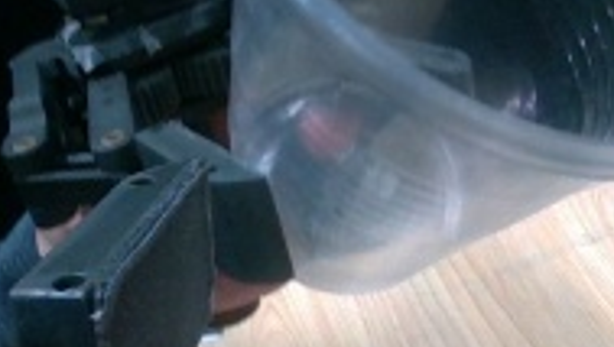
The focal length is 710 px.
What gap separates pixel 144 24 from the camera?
0.21 m

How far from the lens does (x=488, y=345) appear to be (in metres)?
0.38

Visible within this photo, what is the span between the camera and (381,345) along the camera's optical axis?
0.41m

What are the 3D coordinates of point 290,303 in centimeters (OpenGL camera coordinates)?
(-1.0, -8.6, -47.1)

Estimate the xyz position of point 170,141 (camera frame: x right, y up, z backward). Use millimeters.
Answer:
(-27, 7, -145)

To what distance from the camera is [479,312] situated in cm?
40.0

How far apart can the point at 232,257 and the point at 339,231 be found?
0.090ft

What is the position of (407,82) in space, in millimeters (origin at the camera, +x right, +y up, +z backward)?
(10, 9, -66)

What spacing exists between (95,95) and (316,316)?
0.29m

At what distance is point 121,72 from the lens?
19.9 centimetres

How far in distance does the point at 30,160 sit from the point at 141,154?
2.8 cm

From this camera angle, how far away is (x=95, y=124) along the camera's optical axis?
6.54 inches

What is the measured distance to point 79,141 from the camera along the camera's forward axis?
19.6 centimetres

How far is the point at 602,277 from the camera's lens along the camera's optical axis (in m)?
0.39

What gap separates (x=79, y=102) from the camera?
200 mm

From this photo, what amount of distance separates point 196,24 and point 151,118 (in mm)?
31

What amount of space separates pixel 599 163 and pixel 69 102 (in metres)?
0.16

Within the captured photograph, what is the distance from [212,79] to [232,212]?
3.62 inches
